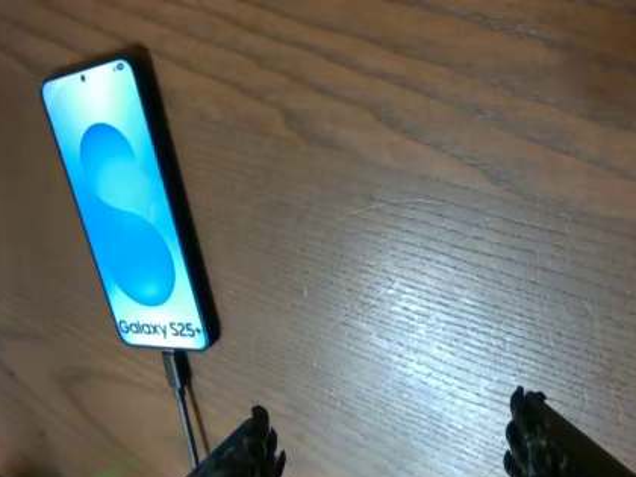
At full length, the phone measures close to 0.155 m.
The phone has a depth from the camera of 0.245 m.
